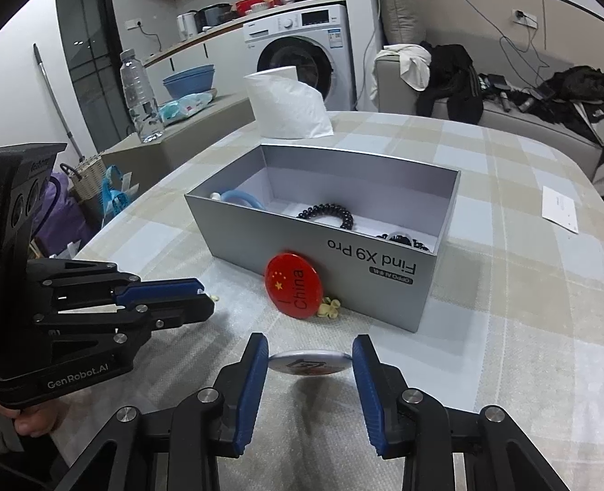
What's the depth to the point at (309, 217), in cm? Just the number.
25.2
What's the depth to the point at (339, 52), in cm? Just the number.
116.6
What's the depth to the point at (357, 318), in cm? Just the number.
16.9
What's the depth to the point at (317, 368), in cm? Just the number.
12.1
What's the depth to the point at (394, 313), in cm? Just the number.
15.2
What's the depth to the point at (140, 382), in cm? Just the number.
15.0
